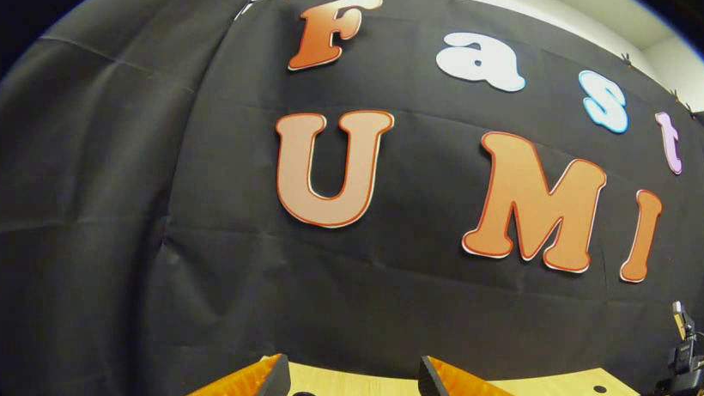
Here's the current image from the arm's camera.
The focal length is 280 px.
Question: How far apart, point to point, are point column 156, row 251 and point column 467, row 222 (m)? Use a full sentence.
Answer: The straight-line distance between point column 156, row 251 and point column 467, row 222 is 0.763 meters.

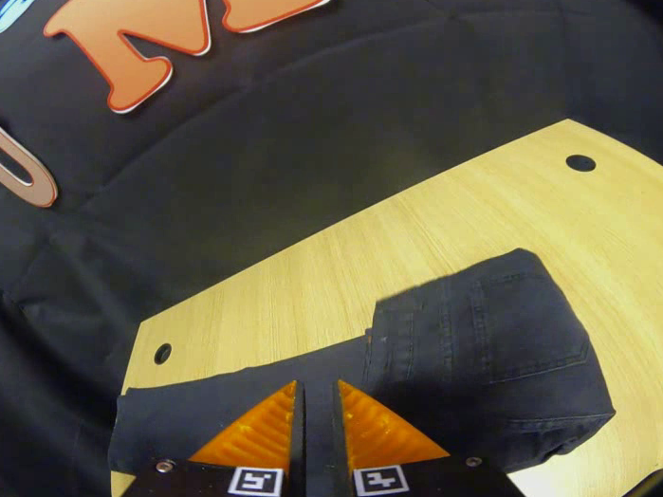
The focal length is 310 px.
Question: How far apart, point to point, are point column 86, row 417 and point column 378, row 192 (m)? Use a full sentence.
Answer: The straight-line distance between point column 86, row 417 and point column 378, row 192 is 0.924 meters.

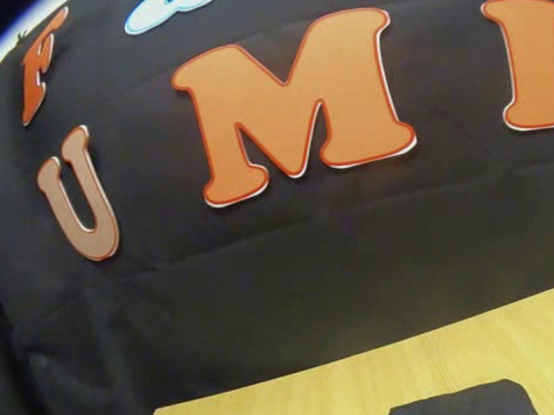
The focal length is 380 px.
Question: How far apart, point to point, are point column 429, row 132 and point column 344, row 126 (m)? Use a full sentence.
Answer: The straight-line distance between point column 429, row 132 and point column 344, row 126 is 0.131 meters.

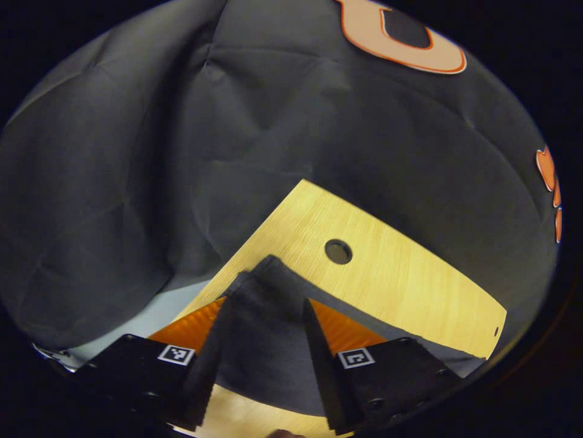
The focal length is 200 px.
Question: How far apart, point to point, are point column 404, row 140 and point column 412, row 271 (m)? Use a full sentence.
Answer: The straight-line distance between point column 404, row 140 and point column 412, row 271 is 0.298 meters.

